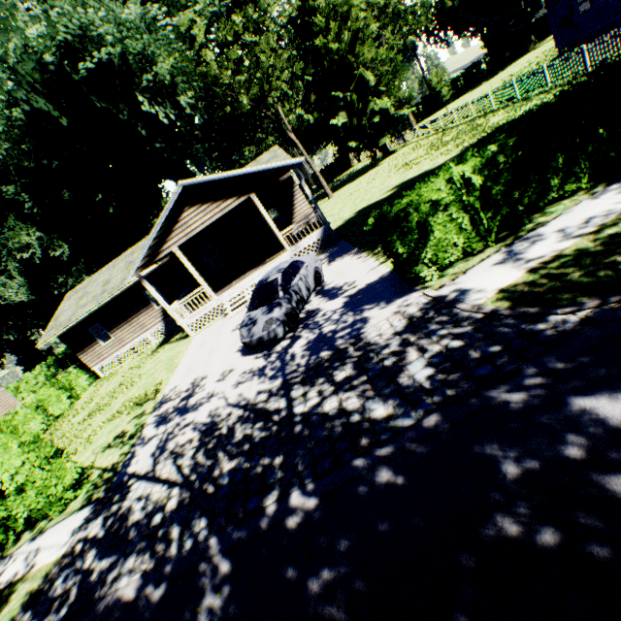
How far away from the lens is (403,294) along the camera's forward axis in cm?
819

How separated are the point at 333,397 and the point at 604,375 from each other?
408 cm

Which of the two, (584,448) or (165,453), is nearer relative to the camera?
(584,448)

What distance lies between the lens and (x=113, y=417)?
13492 mm

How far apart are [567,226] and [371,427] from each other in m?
5.81

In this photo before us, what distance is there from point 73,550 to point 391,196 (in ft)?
65.3

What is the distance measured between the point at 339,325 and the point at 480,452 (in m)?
5.32

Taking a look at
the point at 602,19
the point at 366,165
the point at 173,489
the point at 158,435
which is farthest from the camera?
the point at 366,165

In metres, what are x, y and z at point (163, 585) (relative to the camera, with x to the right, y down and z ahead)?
(-2.31, 4.32, 4.87)

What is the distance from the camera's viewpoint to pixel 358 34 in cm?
3281

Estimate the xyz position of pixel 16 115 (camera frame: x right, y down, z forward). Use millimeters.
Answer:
(-24748, -16349, 26094)

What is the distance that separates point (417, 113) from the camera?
191 ft

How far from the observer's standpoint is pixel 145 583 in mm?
5109

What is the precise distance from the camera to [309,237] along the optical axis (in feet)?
55.4

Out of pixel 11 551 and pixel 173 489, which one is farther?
pixel 11 551

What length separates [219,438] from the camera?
745cm

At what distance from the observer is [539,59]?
32.7 m

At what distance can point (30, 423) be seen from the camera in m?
18.4

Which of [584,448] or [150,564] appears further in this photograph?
[150,564]

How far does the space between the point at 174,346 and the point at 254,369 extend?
11226 millimetres

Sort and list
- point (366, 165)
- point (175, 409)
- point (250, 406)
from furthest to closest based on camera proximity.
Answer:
point (366, 165), point (175, 409), point (250, 406)

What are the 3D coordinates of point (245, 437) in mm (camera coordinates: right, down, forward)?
(-1445, 2794, 6852)

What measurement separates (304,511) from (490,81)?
57418 millimetres
